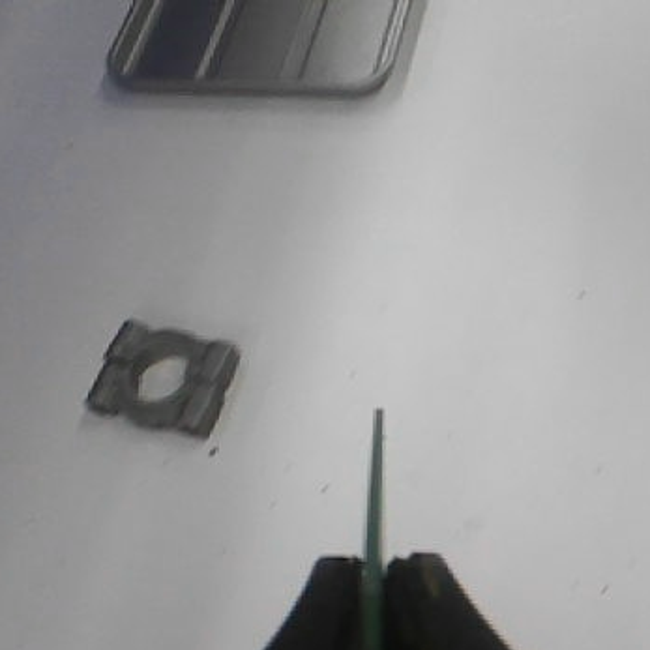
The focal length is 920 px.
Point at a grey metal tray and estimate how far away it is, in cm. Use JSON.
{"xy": [332, 47], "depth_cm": 44.7}
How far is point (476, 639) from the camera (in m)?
0.098
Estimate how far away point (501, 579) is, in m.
0.310
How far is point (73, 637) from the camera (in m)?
0.325
